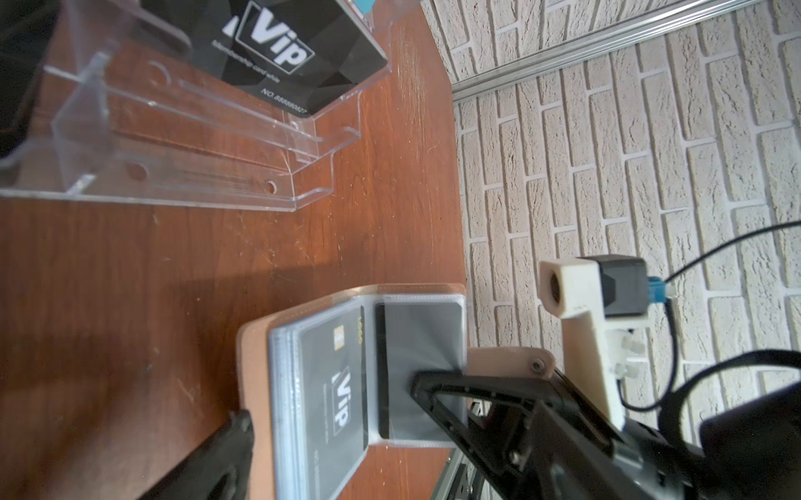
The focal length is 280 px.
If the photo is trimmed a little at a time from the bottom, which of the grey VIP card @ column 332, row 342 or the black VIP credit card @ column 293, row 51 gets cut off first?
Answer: the grey VIP card
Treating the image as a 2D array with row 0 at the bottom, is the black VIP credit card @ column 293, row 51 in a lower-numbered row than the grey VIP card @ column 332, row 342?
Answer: no
